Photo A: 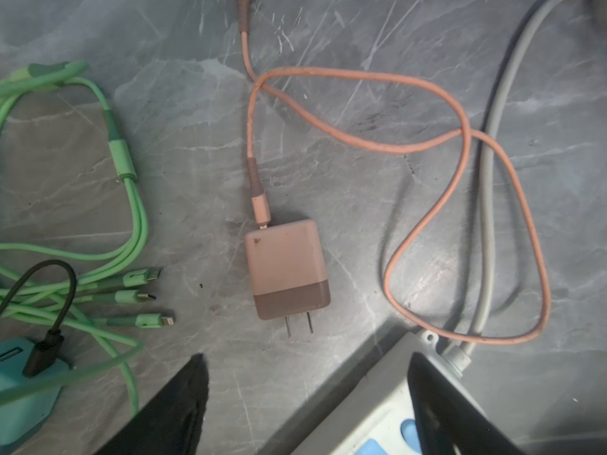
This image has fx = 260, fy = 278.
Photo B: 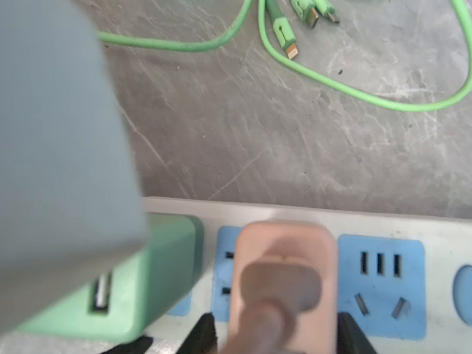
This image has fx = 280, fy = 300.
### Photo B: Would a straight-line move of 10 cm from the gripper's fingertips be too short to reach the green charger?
No.

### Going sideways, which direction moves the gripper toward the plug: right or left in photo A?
Left.

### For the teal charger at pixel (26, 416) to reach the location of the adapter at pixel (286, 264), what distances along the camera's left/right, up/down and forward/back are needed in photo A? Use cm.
Right by 14.5 cm, up by 8.0 cm, back by 0.5 cm.

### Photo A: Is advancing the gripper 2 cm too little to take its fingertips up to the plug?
Yes.

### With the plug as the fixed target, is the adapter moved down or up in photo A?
Down.

